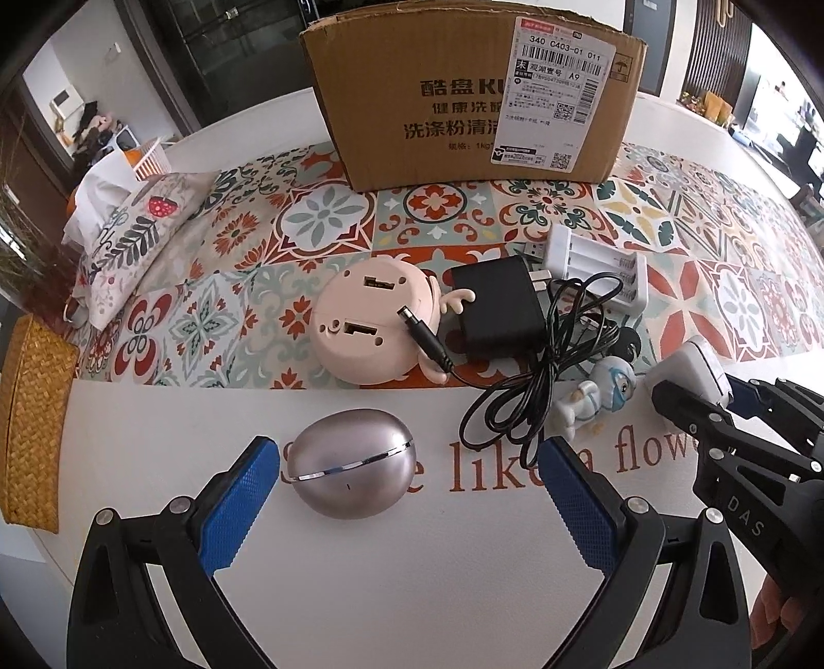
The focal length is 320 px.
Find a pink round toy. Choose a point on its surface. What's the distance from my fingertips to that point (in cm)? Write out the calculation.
Where the fingertips would meet: pixel (408, 432), depth ≈ 13.1 cm
Pink round toy: pixel (373, 323), depth ≈ 15.0 cm
Ahead = object depth - fingertip depth = 15.0 - 13.1 = 1.9 cm
Right of the fingertips ≈ -1.7 cm
Down from the fingertips ≈ -4.7 cm
Straight-line distance = √(ahead² + right² + down²) = √(1.9² + (-1.7)² + (-4.7)²) = 5.3 cm
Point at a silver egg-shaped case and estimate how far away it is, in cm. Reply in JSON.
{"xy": [353, 463], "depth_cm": 13.2}
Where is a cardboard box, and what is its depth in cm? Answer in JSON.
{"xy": [468, 92], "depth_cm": 15.5}
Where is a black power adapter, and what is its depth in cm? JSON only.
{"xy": [497, 308], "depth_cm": 15.3}
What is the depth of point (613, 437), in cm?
14.4
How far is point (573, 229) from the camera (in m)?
0.205
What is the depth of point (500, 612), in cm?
11.6
